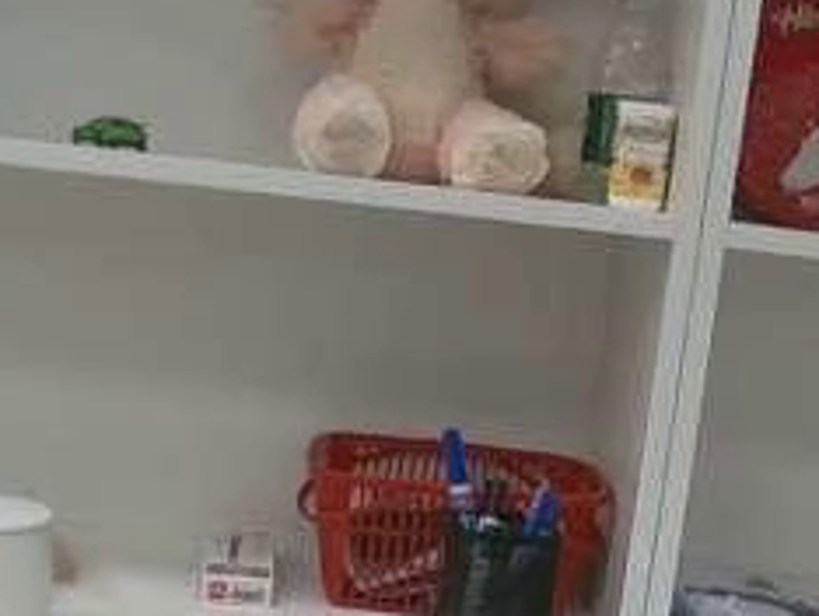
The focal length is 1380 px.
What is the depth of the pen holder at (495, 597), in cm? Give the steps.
True span: about 8.0 cm
Endpoints: (442, 592), (550, 604)
Span in pixels = sqrt((550 - 442)^2 + (604 - 592)^2) = 109 px
Depth = focal length * true span / span in pixels = 1380 * 8.0 / 109 = 101.3 cm
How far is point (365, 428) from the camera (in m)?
1.270
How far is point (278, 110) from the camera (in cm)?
121.2
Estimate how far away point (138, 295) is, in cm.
123.9
